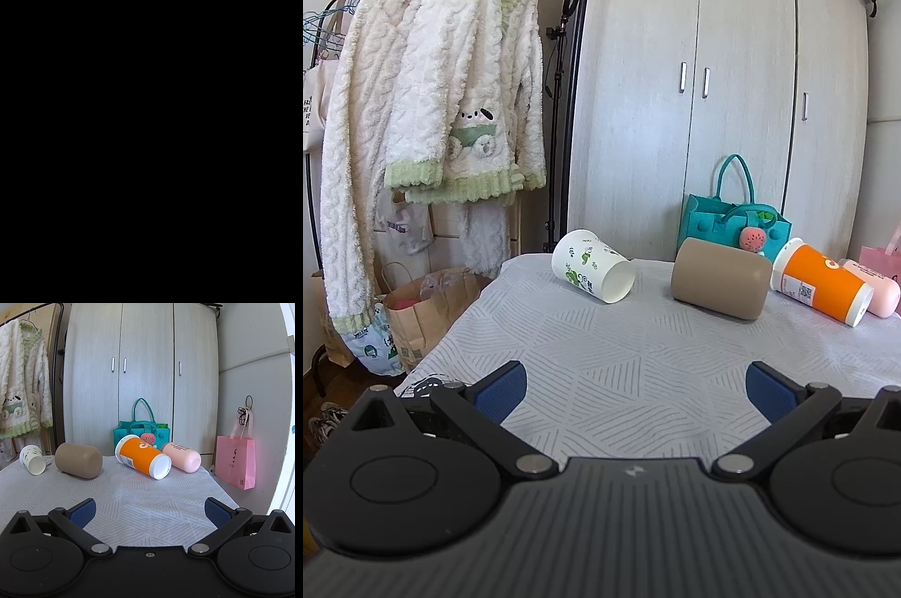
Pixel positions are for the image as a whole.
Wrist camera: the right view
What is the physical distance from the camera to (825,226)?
1.028 meters

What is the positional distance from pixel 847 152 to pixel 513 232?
123.2 cm

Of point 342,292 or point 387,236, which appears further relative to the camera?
point 387,236

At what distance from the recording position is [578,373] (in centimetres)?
26.7

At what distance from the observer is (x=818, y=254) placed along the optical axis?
15.61 inches

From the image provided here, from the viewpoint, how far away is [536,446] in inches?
7.57

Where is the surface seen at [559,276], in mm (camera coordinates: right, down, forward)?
(-52, -28, 416)

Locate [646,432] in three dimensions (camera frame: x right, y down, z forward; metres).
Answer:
(0.028, 0.086, 0.209)

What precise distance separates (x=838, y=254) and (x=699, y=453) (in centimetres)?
124.0

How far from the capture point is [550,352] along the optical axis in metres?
0.291

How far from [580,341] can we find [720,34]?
40.41 inches

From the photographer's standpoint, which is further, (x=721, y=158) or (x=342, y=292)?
(x=721, y=158)

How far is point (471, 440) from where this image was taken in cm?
7.1

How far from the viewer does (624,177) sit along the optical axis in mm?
965

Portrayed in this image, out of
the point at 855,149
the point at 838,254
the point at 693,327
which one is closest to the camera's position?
the point at 693,327

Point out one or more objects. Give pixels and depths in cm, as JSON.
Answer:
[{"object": "bench", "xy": [629, 350], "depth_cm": 30.2}]

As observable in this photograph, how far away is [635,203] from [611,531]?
1.009 meters

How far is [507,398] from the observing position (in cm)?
12.5
